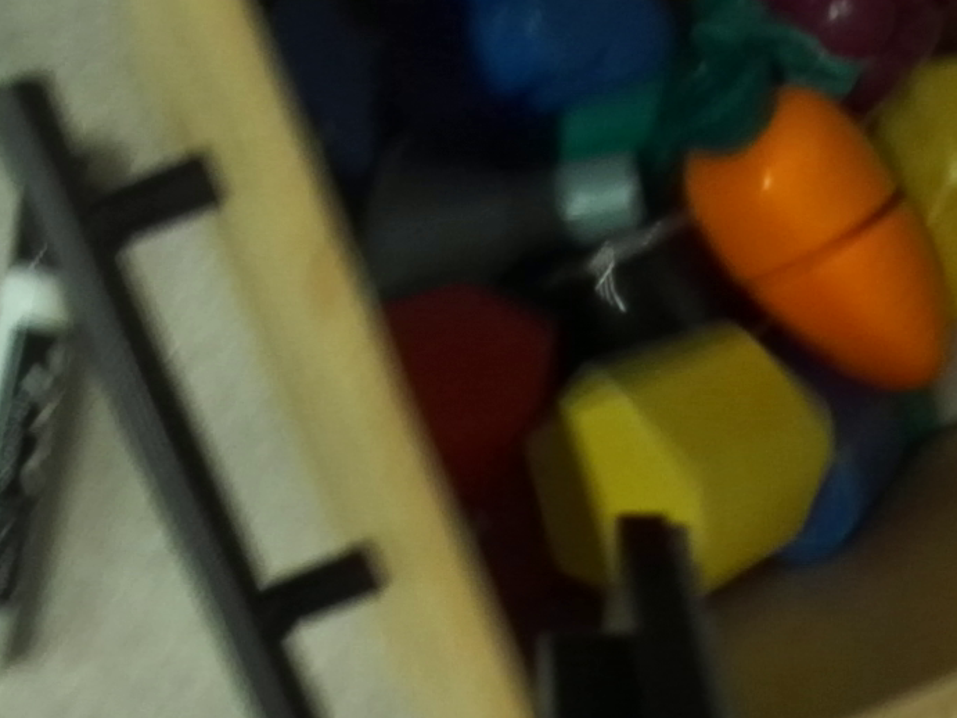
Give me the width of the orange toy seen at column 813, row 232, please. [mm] 33 millimetres
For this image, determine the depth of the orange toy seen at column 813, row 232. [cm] 28.0 centimetres
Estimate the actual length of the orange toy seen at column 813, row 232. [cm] 5.9 centimetres
